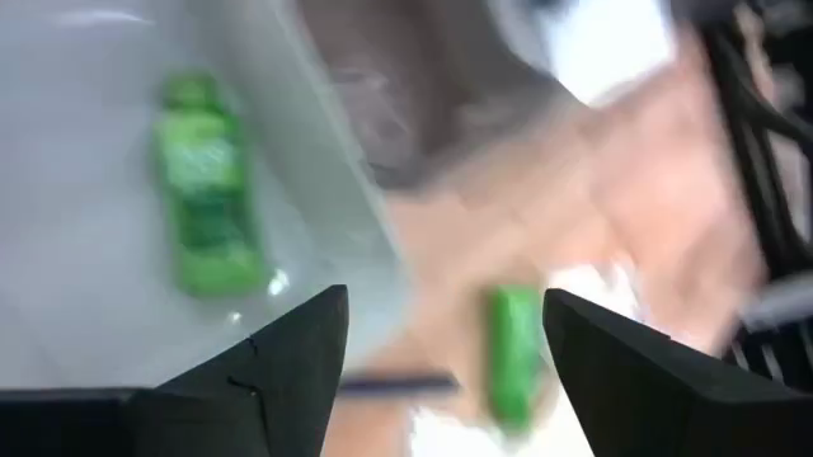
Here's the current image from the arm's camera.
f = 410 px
The camera depth at the green bottle is 19 centimeters.
The length of the green bottle is about 11 centimeters.
